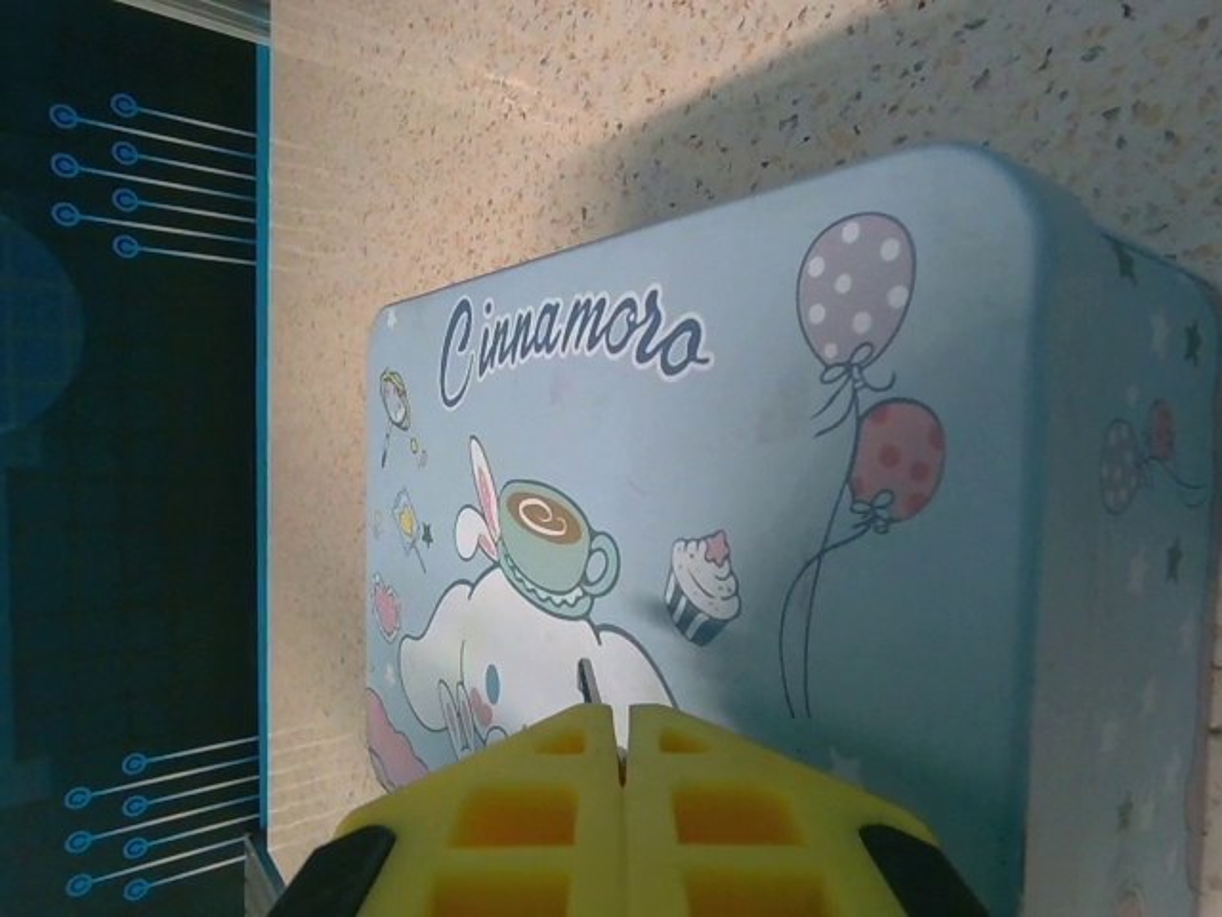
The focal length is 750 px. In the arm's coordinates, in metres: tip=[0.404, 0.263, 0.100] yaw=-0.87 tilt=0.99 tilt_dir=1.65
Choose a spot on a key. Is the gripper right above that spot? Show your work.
Key: pixel (587, 681)
Spot straight below the gripper: (693, 725)
Gap right in the picture ≈ -0.025 m
Gap up in the picture ≈ 0.001 m
Picture right, in the arm's axes = (cos(yaw), sin(yaw)) = (cos(-0.87), sin(-0.87)) = (0.645, -0.764)
Picture up, in the arm's axes = (-sin(yaw), cos(yaw)) = (0.764, 0.645)
Move = gap right × picture right + gap up × picture up = -0.025 × (0.645, -0.764) + 0.001 × (0.764, 0.645) = (-0.015, 0.020) m
Goal = tip + move = (0.404, 0.263) + (-0.015, 0.020) = (0.389, 0.283) m
Distance to move = √((-0.015)² + 0.020²) = 0.025 m
Lined up (within 0.02 m)? 0.025 ≥ 0.02, so no
